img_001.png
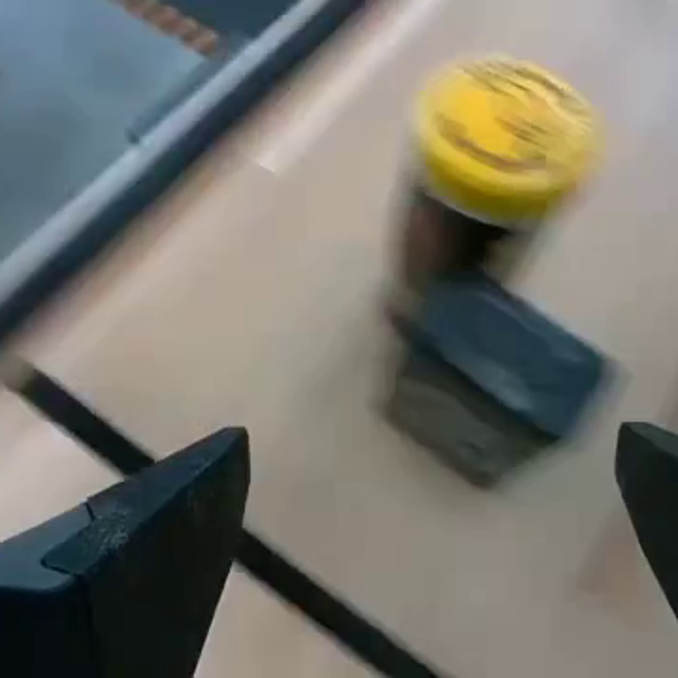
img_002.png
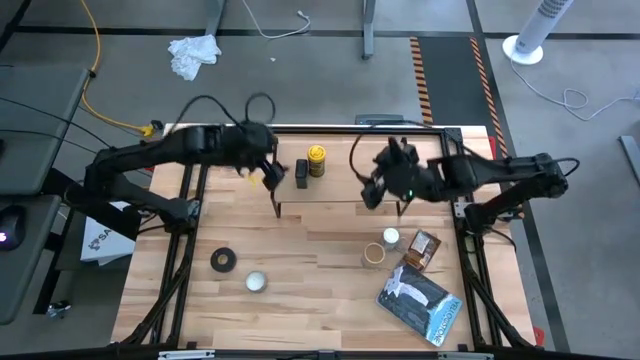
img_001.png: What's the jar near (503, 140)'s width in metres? 0.041
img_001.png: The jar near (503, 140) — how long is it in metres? 0.059
